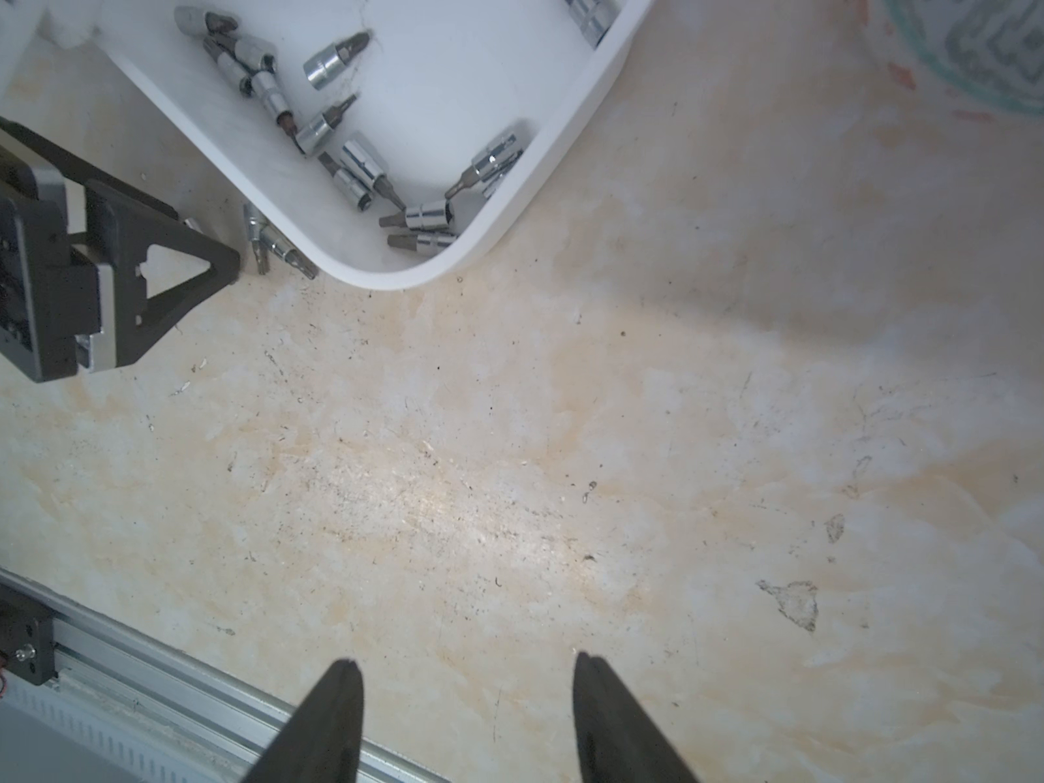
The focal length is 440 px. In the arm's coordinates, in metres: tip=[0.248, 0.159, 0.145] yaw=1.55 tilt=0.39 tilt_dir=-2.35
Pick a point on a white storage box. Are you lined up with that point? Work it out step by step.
White storage box: at (462, 69)
Spot straight below the gripper: (549, 467)
Gap right in the image ≈ -0.046 m
Gap up in the image ≈ 0.172 m
Image right, in the arm's axes = (cos(yaw), sin(yaw)) = (cos(1.55), sin(1.55)) = (0.021, 1.000)
Image up, in the arm's axes = (-sin(yaw), cos(yaw)) = (-1.000, 0.021)
Move = gap right × image right + gap up × image up = -0.046 × (0.021, 1.000) + 0.172 × (-1.000, 0.021) = (-0.173, -0.042) m
Goal = tip + move = (0.248, 0.159) + (-0.173, -0.042) = (0.075, 0.117) m
Distance to move = √((-0.173)² + (-0.042)²) = 0.178 m
Lined up (within 0.02 m)? 0.178 ≥ 0.02, so no
